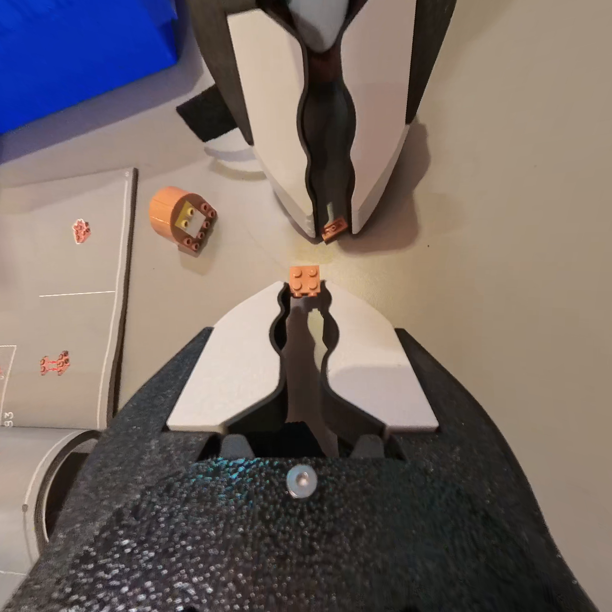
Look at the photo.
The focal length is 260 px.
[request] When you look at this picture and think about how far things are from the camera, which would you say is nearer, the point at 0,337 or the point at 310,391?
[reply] point at 310,391
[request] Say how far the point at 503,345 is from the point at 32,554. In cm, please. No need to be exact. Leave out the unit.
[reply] 25
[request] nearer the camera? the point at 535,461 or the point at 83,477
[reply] point at 83,477
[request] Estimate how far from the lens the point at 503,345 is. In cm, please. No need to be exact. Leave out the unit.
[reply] 13
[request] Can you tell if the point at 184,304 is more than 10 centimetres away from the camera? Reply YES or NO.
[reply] YES
